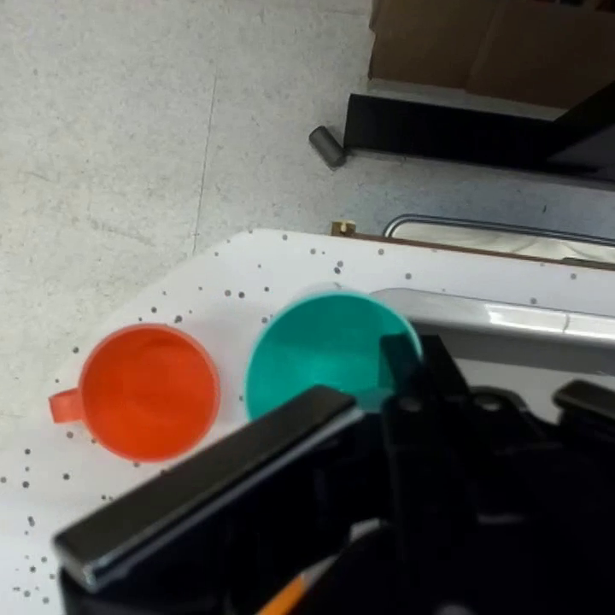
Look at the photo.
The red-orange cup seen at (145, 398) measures 5.8 cm across.
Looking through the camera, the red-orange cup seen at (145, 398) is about 27.6 cm away.
